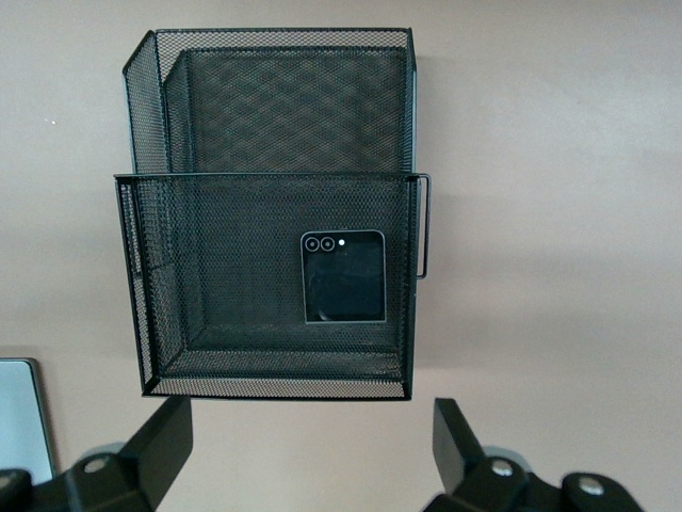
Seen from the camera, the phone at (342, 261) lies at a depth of 355 millimetres.
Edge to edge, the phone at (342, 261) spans 71 millimetres.
